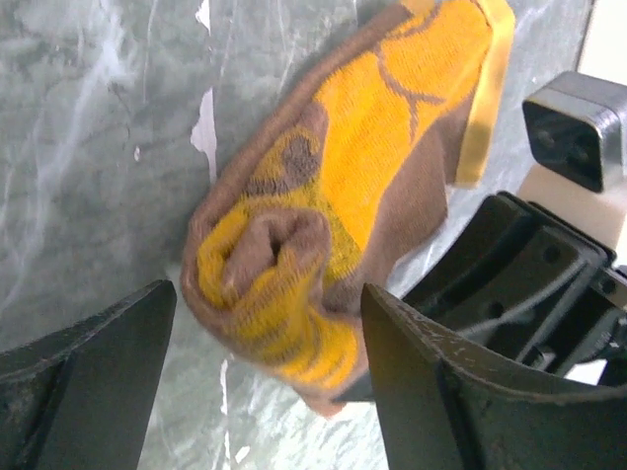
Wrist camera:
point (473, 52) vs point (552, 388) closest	Point (552, 388)
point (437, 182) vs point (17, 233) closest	Point (17, 233)
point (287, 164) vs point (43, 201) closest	Point (43, 201)
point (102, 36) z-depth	11.4 cm
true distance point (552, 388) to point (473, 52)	17.5 cm
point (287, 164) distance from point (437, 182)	10.4 cm
